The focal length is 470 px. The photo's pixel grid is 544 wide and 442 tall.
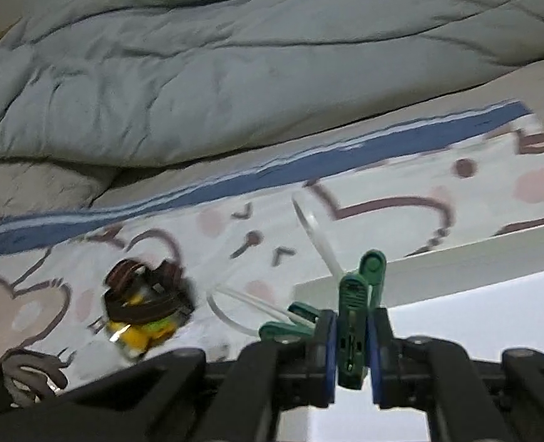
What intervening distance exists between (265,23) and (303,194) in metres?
0.36

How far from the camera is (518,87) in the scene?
586 mm

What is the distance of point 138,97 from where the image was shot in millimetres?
748

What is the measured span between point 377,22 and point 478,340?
0.51 m

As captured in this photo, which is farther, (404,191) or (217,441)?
(404,191)

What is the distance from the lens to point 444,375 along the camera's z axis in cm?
7.8

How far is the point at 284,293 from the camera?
46.3 cm

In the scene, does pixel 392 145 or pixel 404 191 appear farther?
pixel 392 145

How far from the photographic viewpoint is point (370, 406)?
33.2cm

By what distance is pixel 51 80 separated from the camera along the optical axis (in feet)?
2.52

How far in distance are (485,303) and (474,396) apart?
32.4cm

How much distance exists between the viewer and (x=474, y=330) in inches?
13.46

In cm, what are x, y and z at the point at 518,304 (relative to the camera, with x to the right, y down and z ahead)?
(19.9, 7.1, 34.0)

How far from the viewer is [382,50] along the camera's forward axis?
64.8cm

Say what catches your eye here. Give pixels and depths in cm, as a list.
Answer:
- green clothespin [356,321]: 12.4 cm

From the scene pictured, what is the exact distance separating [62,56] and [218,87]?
0.38 meters

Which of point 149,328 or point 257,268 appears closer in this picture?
point 149,328

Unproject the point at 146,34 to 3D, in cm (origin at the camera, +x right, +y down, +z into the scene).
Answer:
(-25.3, -35.1, 82.7)
